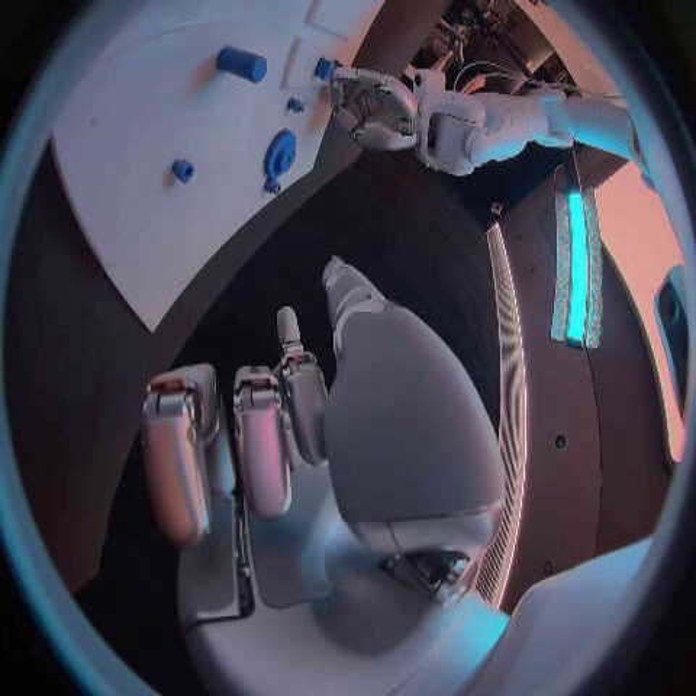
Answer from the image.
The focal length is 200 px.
### Work out which of the surface at (306, 135) and the surface at (222, 203) is closer to the camera.
surface at (222, 203)

### Work out which of the surface at (174, 332) and the surface at (215, 221) is closer to the camera.
surface at (215, 221)

### Work out which of the surface at (289, 137) and the surface at (235, 258) is closer to the camera.
surface at (289, 137)

### Tell me how far into the scene the surface at (255, 157) sits, measured from the camera. I need it in cm.
18.5

### Give an estimate of the distance between the surface at (289, 137) and the surface at (215, 221). I need it in cm.
13.4

### How much distance lies between the surface at (222, 203) and the surface at (255, 157), point to point, in cm?
6.3

